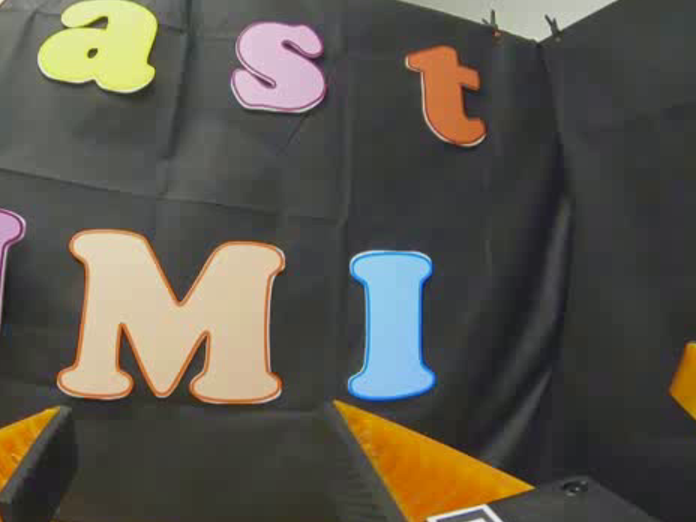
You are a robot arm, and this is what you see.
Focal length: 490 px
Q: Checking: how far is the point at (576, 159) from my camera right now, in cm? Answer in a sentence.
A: The z-distance from the camera to the point at (576, 159) is 95.9 cm.
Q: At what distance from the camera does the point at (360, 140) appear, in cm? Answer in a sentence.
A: The z-distance from the camera to the point at (360, 140) is 85.4 cm.
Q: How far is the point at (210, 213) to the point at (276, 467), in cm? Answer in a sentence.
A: The Euclidean distance from the point at (210, 213) to the point at (276, 467) measures 48.1 cm.
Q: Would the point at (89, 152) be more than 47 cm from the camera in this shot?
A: yes
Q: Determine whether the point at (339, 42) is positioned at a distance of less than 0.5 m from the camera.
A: no
